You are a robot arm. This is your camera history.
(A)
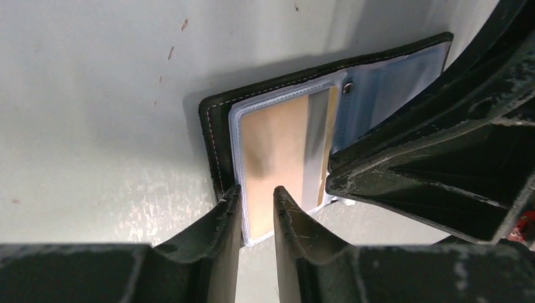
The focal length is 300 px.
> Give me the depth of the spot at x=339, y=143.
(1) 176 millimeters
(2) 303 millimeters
1
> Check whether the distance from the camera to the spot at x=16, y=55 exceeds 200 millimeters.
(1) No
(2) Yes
1
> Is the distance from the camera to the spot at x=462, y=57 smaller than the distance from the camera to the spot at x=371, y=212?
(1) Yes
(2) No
1
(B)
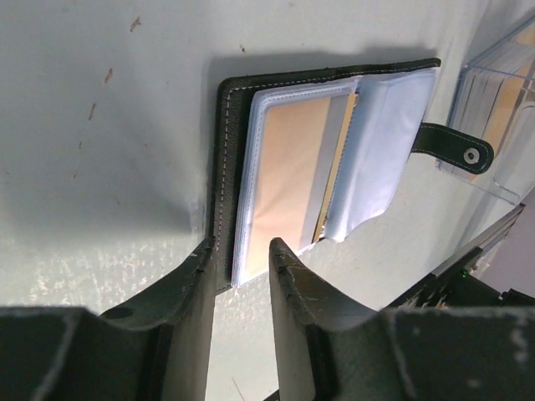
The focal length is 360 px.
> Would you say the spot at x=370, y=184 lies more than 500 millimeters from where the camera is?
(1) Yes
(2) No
2
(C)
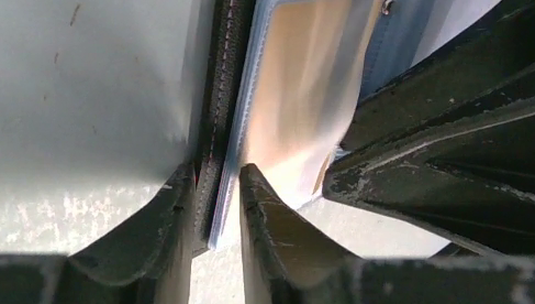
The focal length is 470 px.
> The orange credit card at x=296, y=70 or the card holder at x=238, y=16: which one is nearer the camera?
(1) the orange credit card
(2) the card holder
2
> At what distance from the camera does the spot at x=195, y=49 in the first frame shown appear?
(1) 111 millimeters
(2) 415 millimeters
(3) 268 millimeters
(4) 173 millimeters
1
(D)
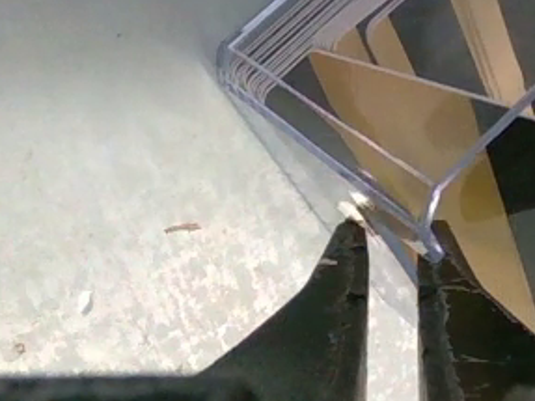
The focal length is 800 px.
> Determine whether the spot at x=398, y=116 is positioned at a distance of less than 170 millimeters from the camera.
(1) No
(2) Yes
2
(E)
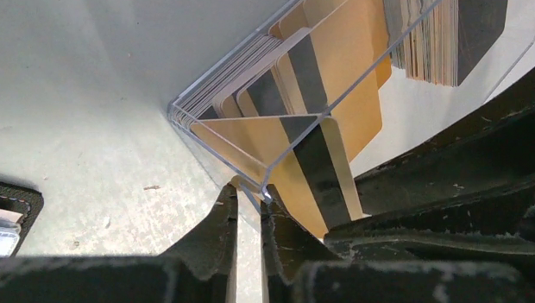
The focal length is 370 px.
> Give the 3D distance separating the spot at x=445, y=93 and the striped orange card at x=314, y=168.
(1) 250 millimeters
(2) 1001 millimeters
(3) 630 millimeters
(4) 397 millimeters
1
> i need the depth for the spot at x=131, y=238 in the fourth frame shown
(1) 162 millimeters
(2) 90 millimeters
1
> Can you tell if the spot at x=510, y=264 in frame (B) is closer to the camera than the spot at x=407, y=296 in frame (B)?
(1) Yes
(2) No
2
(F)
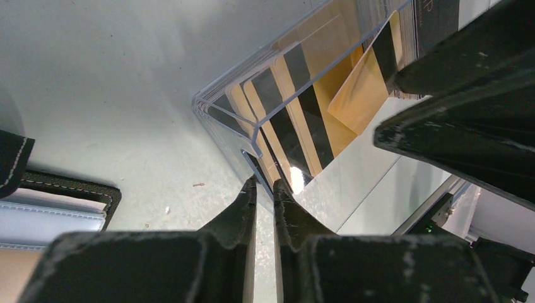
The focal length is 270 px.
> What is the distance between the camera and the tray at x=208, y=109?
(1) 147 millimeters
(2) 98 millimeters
1
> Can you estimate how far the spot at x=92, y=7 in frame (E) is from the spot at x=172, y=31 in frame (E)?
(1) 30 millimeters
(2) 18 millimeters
1
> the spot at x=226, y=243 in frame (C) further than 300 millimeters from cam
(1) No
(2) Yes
1
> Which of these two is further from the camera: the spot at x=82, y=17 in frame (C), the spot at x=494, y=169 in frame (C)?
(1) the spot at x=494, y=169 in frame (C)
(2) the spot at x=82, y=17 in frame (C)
1
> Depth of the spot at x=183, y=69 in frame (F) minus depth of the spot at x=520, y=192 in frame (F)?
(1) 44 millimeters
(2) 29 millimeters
2
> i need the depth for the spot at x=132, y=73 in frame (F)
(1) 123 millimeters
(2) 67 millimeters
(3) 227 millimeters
1
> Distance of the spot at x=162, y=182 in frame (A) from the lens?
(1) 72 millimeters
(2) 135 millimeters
2
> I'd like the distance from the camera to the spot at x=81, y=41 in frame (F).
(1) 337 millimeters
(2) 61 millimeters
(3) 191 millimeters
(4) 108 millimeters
4
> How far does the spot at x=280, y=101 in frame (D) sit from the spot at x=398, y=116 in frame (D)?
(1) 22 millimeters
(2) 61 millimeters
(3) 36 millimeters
1
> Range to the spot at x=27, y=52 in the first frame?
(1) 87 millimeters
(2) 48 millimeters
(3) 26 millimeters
1
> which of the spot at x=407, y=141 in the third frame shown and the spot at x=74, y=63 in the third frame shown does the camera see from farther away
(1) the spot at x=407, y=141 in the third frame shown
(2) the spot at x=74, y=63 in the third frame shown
1
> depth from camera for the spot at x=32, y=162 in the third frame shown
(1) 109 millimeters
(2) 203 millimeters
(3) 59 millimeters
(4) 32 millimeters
1
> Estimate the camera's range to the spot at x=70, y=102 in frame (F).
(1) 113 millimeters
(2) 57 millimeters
1
